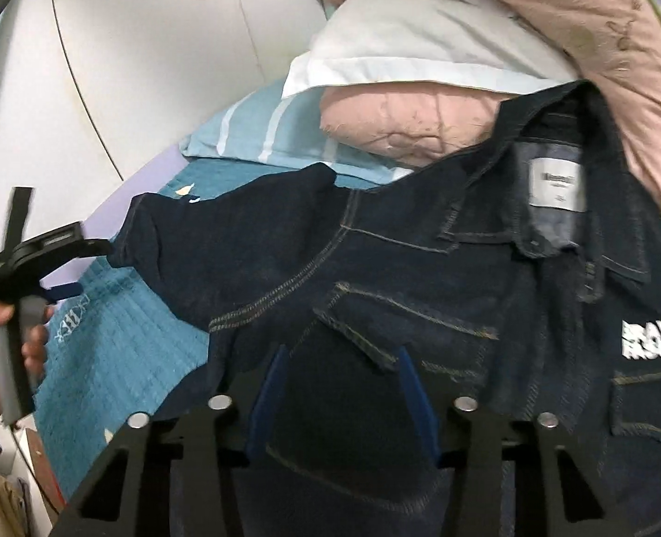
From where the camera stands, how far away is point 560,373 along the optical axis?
124 mm

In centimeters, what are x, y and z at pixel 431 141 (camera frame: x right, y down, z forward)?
(10.2, -13.1, 26.0)

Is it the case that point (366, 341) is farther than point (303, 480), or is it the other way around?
point (366, 341)

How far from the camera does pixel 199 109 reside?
1.546 ft

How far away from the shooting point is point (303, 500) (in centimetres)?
11.8

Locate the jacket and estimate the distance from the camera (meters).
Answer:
(433, 291), 0.191 meters

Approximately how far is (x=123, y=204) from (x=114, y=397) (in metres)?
0.339

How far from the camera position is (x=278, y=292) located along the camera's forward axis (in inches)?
8.50

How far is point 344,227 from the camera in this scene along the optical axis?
0.261 metres

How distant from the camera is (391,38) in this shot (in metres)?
0.219

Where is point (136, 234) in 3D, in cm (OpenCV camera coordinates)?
(-26.5, -4.8, 32.2)

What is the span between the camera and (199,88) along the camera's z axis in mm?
448

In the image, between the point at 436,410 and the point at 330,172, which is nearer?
the point at 436,410

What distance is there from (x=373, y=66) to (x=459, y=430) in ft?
0.995

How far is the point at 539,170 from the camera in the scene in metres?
0.190

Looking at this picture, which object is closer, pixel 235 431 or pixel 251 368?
pixel 235 431

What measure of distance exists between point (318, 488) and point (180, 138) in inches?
22.96

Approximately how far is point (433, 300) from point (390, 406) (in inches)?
3.10
